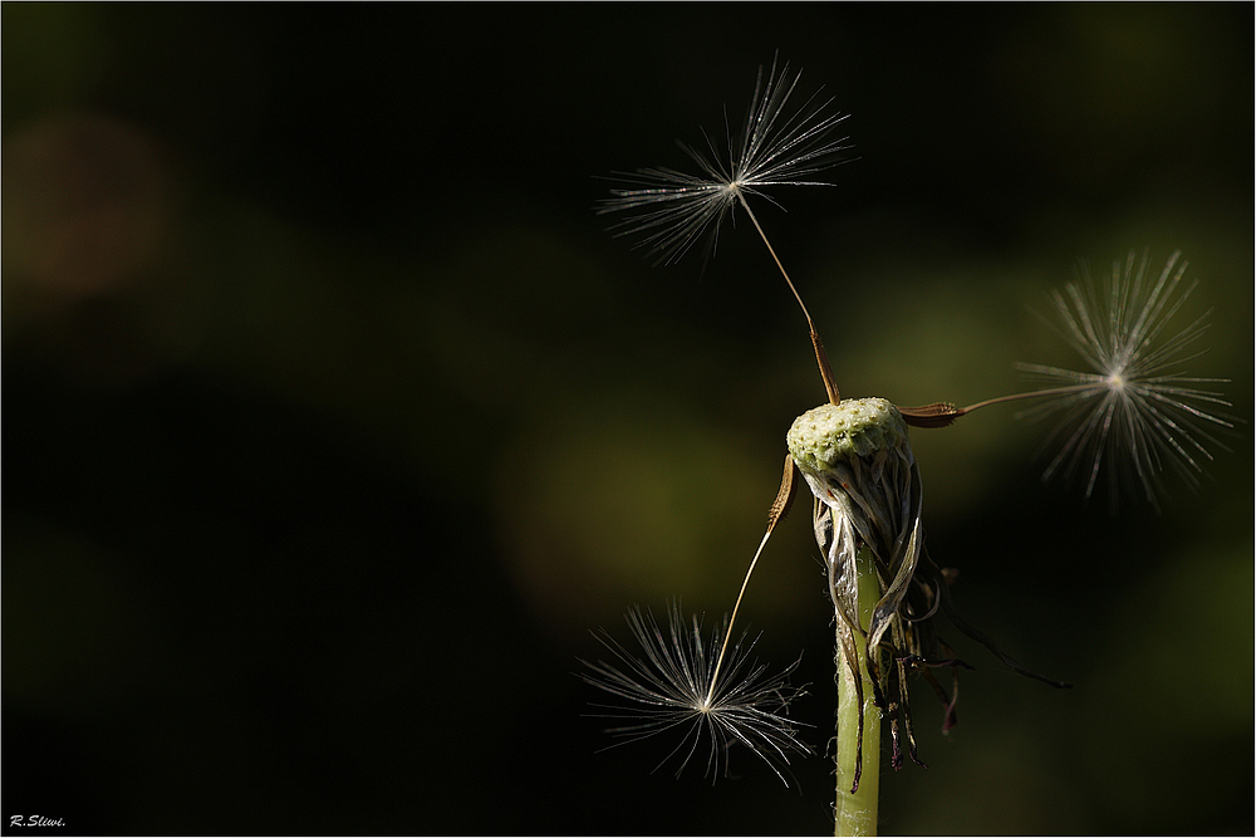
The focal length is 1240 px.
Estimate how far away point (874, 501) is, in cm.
4.9
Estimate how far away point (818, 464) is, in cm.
4.9
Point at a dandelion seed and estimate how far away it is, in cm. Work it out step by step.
Position in the image: (737, 179)
Opposite edges: (649, 249), (830, 103)
Span in pixels = √((830 − 649)² + (249 − 103)²) = 233 px
Real span ≈ 1.2 cm
Distance = focal length × real span ÷ span in pixels = 1240 × 1.2 ÷ 233 = 6.4 cm
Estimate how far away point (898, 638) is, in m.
0.051
